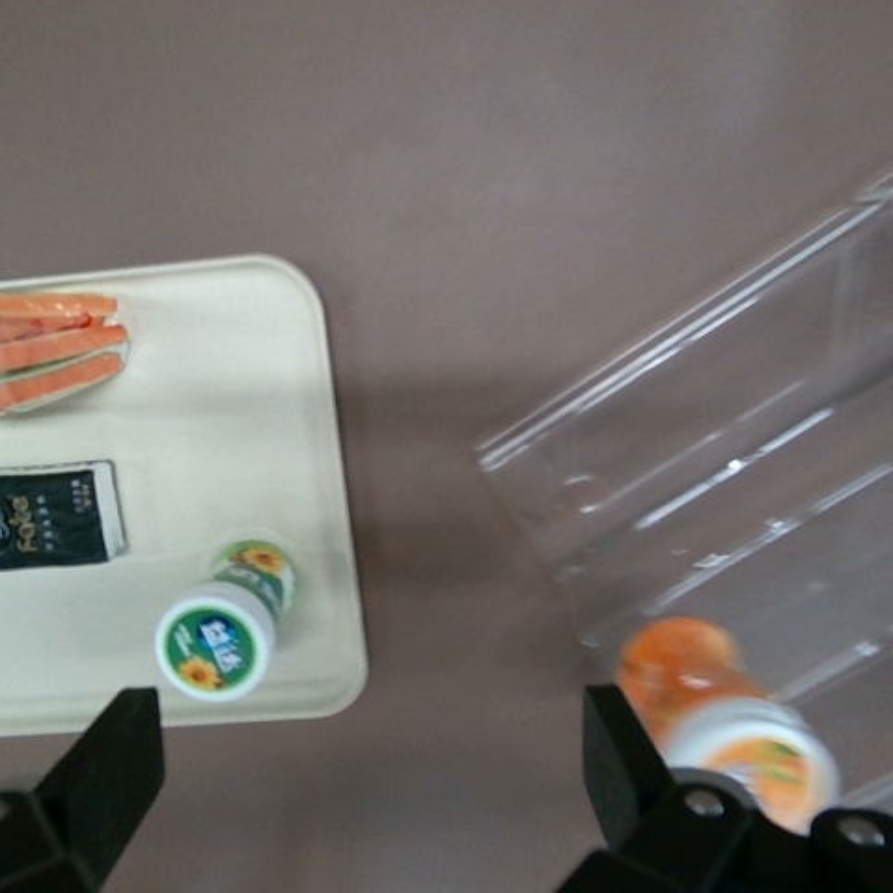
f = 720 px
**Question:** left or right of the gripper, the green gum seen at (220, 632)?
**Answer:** left

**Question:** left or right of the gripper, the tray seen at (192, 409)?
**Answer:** left

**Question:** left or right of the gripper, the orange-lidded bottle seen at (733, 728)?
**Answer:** right

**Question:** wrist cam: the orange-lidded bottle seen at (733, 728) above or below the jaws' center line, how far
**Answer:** down: 2 in

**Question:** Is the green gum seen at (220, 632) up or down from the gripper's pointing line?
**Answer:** down

